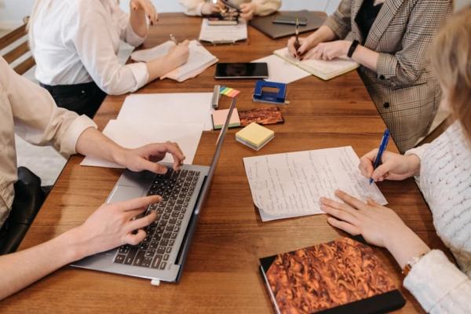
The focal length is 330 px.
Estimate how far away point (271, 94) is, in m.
1.034
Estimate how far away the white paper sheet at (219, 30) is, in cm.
144.9
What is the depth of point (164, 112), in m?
1.023
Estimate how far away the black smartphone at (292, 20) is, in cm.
150.1
